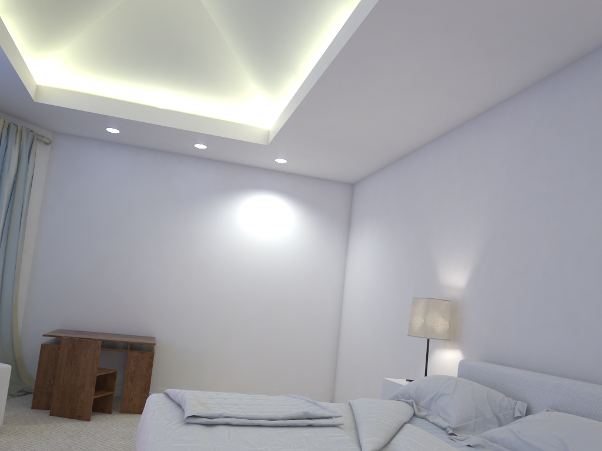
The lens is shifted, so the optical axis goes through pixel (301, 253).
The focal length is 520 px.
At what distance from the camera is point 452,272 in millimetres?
3725

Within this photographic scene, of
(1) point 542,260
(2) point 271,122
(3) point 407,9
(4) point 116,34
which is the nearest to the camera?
(3) point 407,9

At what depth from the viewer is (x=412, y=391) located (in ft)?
9.84

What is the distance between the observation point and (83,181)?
203 inches

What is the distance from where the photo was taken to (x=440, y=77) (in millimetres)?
3177

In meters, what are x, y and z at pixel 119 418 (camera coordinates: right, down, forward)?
(-1.45, 1.33, 4.18)

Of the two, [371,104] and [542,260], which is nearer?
[542,260]

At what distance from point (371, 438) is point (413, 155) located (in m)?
3.12

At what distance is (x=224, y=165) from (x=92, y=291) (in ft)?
6.11

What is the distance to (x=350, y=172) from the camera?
548 centimetres

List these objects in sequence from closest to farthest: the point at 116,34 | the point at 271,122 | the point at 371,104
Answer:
the point at 371,104
the point at 116,34
the point at 271,122

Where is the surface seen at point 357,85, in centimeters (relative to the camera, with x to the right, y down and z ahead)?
(37, -110, 340)

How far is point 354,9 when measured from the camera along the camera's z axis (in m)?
2.81

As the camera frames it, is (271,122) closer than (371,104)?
No

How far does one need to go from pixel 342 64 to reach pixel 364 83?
0.93 feet

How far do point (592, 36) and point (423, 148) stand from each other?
188 centimetres

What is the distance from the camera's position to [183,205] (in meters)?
5.41

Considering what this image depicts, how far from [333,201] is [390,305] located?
169 cm

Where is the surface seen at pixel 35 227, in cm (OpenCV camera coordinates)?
(-255, -25, 500)

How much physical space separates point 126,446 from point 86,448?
10.0 inches

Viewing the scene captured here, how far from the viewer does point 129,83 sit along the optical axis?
4.52 metres

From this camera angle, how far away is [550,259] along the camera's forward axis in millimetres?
2816

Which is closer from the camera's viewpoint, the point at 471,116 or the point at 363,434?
the point at 363,434
